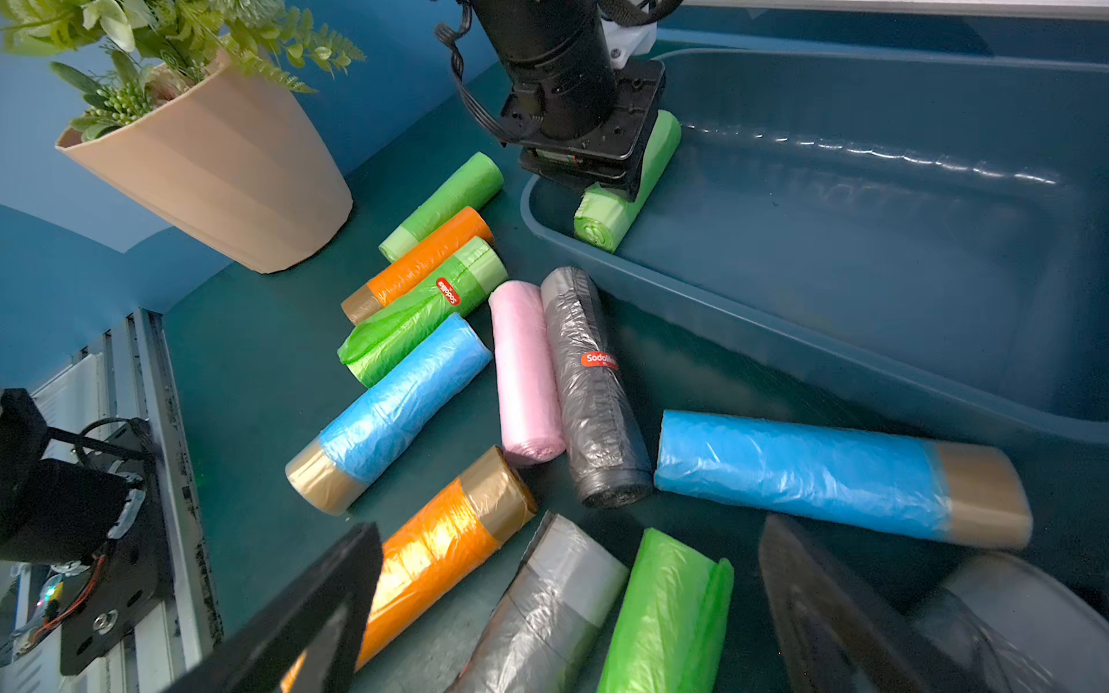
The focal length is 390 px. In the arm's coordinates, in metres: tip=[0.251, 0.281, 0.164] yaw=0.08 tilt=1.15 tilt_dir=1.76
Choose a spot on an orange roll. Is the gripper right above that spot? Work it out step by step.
Orange roll: at (406, 272)
Where the gripper would land: (625, 608)
Offset right in the picture: about -0.175 m
Offset up in the picture: about 0.245 m
Picture right, in the arm's axes = (cos(yaw), sin(yaw)) = (cos(0.08), sin(0.08)) = (0.997, 0.080)
Picture up, in the arm's axes = (-sin(yaw), cos(yaw)) = (-0.080, 0.997)
Move = offset right * picture right + offset up * picture up = -0.175 * (0.997, 0.080) + 0.245 * (-0.080, 0.997) = (-0.194, 0.230) m
Goal = tip + move = (0.251, 0.281) + (-0.194, 0.230) = (0.057, 0.511) m
Length of the move = sqrt((-0.194)^2 + 0.230^2) = 0.301 m
Lined up (within 0.02 m)? 0.301 >= 0.02, so no
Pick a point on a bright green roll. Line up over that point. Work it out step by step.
Bright green roll: at (672, 624)
Where the gripper would land: (625, 608)
Offset right in the picture: about 0.021 m
Offset up in the picture: about -0.007 m
Picture right, in the arm's axes = (cos(yaw), sin(yaw)) = (cos(0.08), sin(0.08)) = (0.997, 0.080)
Picture up, in the arm's axes = (-sin(yaw), cos(yaw)) = (-0.080, 0.997)
Move = offset right * picture right + offset up * picture up = 0.021 * (0.997, 0.080) + (-0.007) * (-0.080, 0.997) = (0.021, -0.005) m
Goal = tip + move = (0.251, 0.281) + (0.021, -0.005) = (0.272, 0.276) m
Length of the move = sqrt(0.021^2 + (-0.005)^2) = 0.022 m
Lined up before moving (within 0.02 m)? 0.022 >= 0.02, so no
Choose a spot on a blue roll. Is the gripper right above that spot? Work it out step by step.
Blue roll: at (379, 424)
Where the gripper would land: (625, 608)
Offset right in the picture: about -0.162 m
Offset up in the picture: about 0.103 m
Picture right, in the arm's axes = (cos(yaw), sin(yaw)) = (cos(0.08), sin(0.08)) = (0.997, 0.080)
Picture up, in the arm's axes = (-sin(yaw), cos(yaw)) = (-0.080, 0.997)
Move = offset right * picture right + offset up * picture up = -0.162 * (0.997, 0.080) + 0.103 * (-0.080, 0.997) = (-0.170, 0.090) m
Goal = tip + move = (0.251, 0.281) + (-0.170, 0.090) = (0.081, 0.371) m
Length of the move = sqrt((-0.170)^2 + 0.090^2) = 0.192 m
Lined up (within 0.02 m)? 0.192 >= 0.02, so no
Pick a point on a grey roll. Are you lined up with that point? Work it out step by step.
Grey roll: at (606, 451)
Where the gripper would land: (625, 608)
Offset right in the picture: about -0.002 m
Offset up in the picture: about 0.067 m
Picture right, in the arm's axes = (cos(yaw), sin(yaw)) = (cos(0.08), sin(0.08)) = (0.997, 0.080)
Picture up, in the arm's axes = (-sin(yaw), cos(yaw)) = (-0.080, 0.997)
Move = offset right * picture right + offset up * picture up = -0.002 * (0.997, 0.080) + 0.067 * (-0.080, 0.997) = (-0.007, 0.067) m
Goal = tip + move = (0.251, 0.281) + (-0.007, 0.067) = (0.244, 0.348) m
Length of the move = sqrt((-0.007)^2 + 0.067^2) = 0.067 m
Lined up (within 0.02 m)? 0.067 >= 0.02, so no
